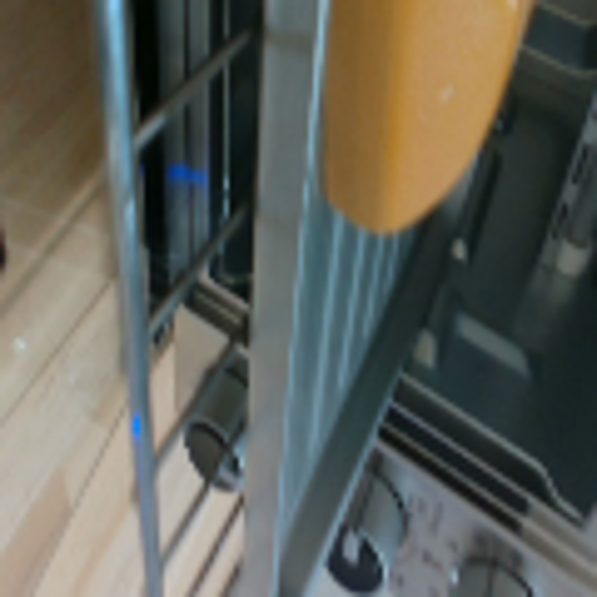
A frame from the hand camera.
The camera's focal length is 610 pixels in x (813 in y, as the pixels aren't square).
Quick one: depth of the spot at (410, 375)?
A) 0.264 m B) 0.386 m C) 0.565 m
A
Which sits further from the lens, the spot at (12, 534) or the spot at (261, 435)?
A) the spot at (261, 435) B) the spot at (12, 534)
B
Relative to the camera, is the spot at (385, 485) farther off than the spot at (529, 261)?
A) Yes B) No
B
Tell me the distance from the camera to the spot at (101, 221).
A) 0.244 m B) 0.144 m
A
